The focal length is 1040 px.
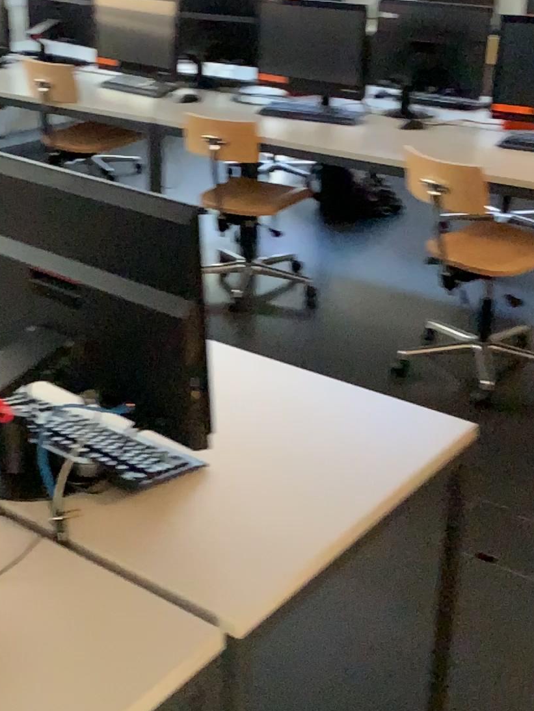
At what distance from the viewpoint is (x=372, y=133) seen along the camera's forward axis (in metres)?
4.05

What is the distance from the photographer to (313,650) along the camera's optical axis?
2378 mm

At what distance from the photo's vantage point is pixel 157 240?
1473mm

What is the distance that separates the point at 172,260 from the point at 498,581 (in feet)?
5.13

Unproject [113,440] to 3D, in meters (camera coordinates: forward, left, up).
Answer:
(1.63, 0.24, -0.13)

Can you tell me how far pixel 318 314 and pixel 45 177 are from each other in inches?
106

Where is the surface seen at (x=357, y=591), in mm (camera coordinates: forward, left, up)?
(2609, -222, -581)

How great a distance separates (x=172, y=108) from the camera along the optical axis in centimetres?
444

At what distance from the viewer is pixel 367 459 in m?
1.75

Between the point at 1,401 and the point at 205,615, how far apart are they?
46 cm

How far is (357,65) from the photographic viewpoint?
4529 mm

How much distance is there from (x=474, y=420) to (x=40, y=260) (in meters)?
2.19

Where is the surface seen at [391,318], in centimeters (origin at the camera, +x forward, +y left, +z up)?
(421, -50, 15)

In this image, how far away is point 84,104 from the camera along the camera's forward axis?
452 centimetres

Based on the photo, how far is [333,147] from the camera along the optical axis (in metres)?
4.06

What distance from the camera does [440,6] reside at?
177 inches
